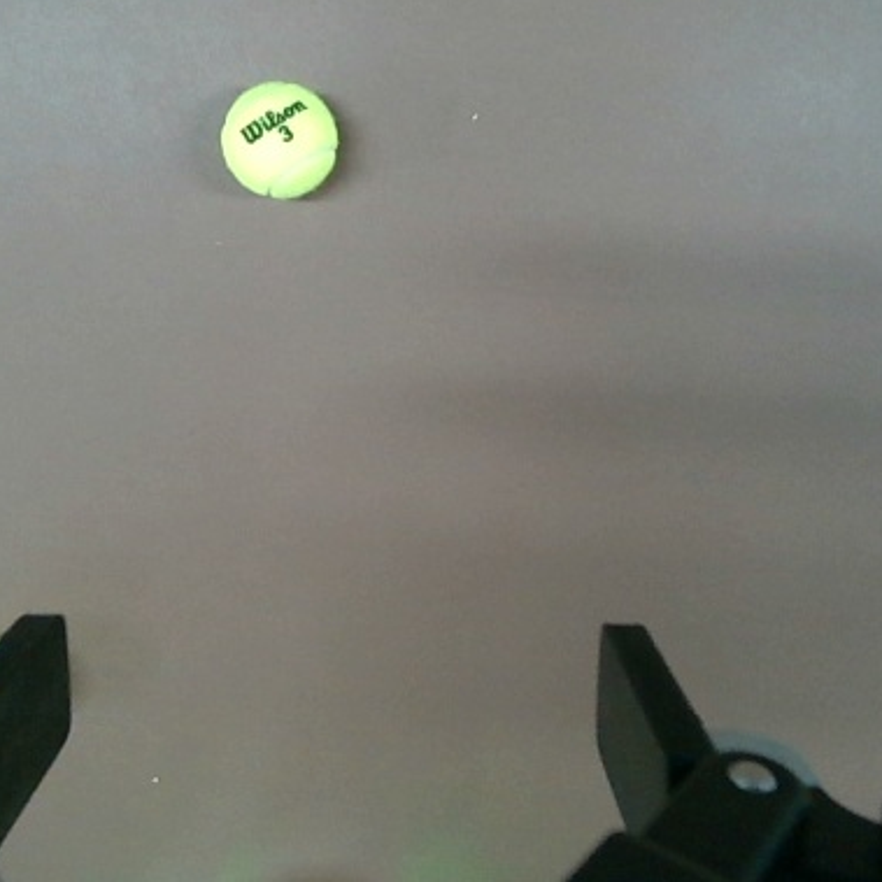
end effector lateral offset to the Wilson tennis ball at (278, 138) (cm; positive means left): 5.5
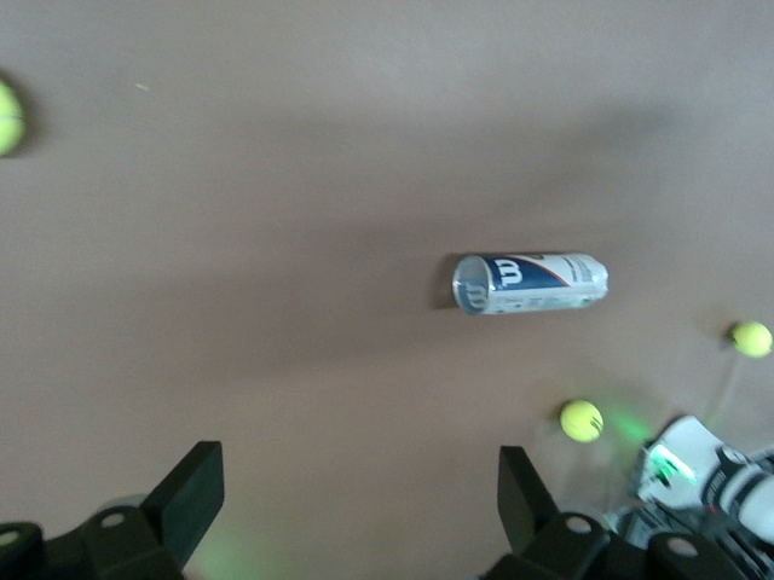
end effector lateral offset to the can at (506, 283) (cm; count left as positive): -14.8
